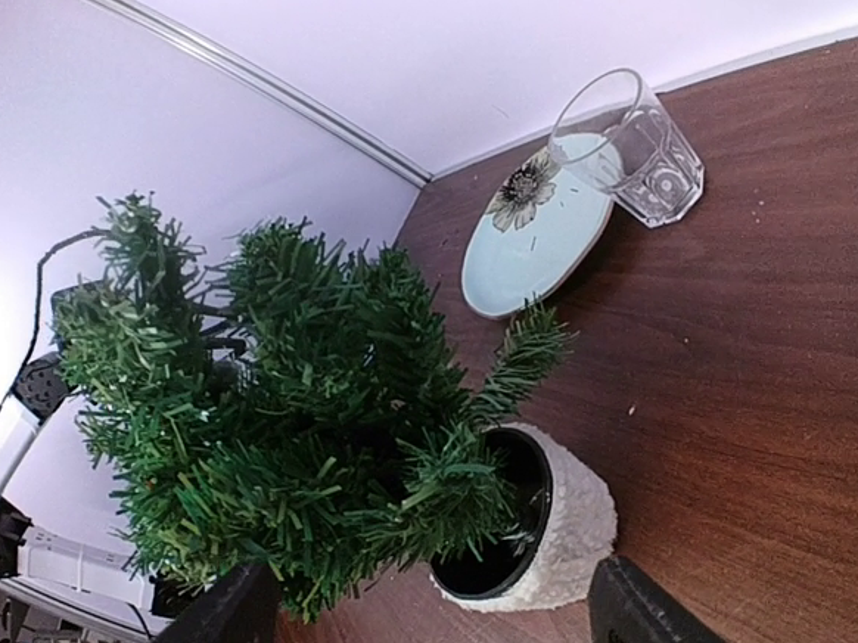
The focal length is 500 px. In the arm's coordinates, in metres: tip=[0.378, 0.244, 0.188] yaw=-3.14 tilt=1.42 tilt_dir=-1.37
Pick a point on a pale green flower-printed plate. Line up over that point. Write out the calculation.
Pale green flower-printed plate: pixel (540, 224)
Spot straight below the gripper: (747, 637)
Error right in the image: about -0.021 m
Error up in the image: about 0.374 m
Image right, in the arm's axes = (cos(yaw), sin(yaw)) = (cos(-3.14), sin(-3.14)) = (-1.000, -0.002)
Image up, in the arm's axes = (-sin(yaw), cos(yaw)) = (0.002, -1.000)
Move = error right * image right + error up * image up = -0.021 * (-1.000, -0.002) + 0.374 * (0.002, -1.000) = (0.022, -0.374) m
Goal = tip + move = (0.378, 0.244) + (0.022, -0.374) = (0.400, -0.130) m
Length of the move = sqrt(0.022^2 + (-0.374)^2) = 0.375 m
Lined up before moving (within 0.02 m)? 0.375 >= 0.02, so no
